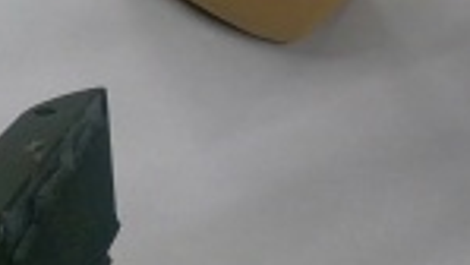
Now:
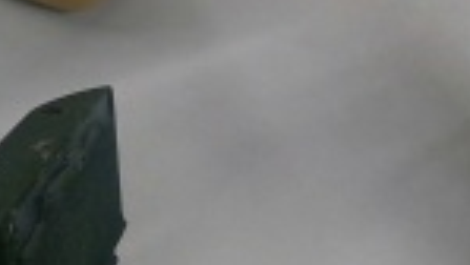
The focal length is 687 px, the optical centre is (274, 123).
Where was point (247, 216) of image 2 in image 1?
[456, 211]
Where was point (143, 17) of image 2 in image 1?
[345, 45]
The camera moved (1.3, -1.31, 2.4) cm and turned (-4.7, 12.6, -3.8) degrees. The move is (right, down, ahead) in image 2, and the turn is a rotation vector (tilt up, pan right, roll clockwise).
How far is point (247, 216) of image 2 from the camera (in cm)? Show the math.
Match in image 1: (456, 211)
Lens distortion: small
Without the rotation = (456, 211) rotated by (4.7, -12.6, 3.8) degrees = (296, 159)
Parallax in y = 159 - 216 = -57 px
Pixels from centre = 159 - 123 = 36 px
Depth = (focal length · move down - pixels from centre · move ahead) / parallax = (687 · (-1.31) - 36 · 2.4) / (-57) = (-899.97 - 86.4) / (-57) = -986.37 / (-57) = 17.3 cm
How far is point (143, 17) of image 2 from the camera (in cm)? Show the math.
Match in image 1: (345, 45)
Lens distortion: small
Without the rotation = (345, 45) rotated by (4.7, -12.6, 3.8) degrees = (200, -13)
Parallax in x = 200 - 143 = 57 px
Pixels from centre = 200 - 274 = -74 px
Depth = (focal length · move right - pixels from centre · move ahead) / parallax = (687 · 1.3 - (-74) · 2.4) / 57 = (893.1 - (-177.6)) / 57 = 1070.7 / 57 = 18.8 cm
